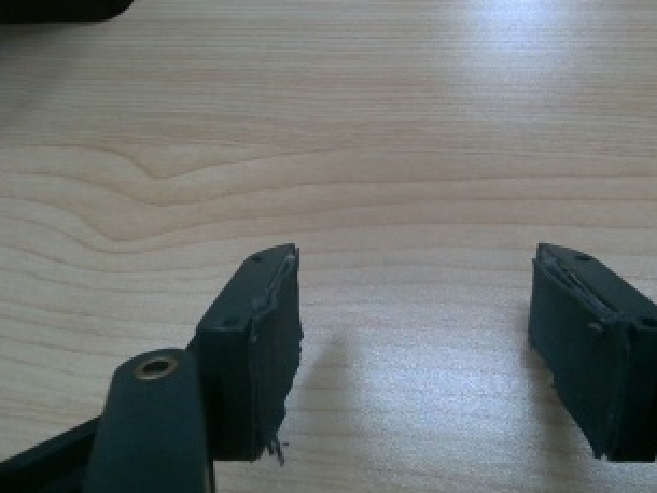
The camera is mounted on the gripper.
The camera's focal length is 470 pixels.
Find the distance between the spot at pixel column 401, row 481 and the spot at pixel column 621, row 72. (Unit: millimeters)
144 mm

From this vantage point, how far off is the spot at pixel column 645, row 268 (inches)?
4.5 in

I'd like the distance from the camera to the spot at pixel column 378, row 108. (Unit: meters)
0.162 m

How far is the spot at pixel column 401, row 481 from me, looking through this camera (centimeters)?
10.3 cm

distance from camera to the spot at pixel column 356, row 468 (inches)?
4.2 in

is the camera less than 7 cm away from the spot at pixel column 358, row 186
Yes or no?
no

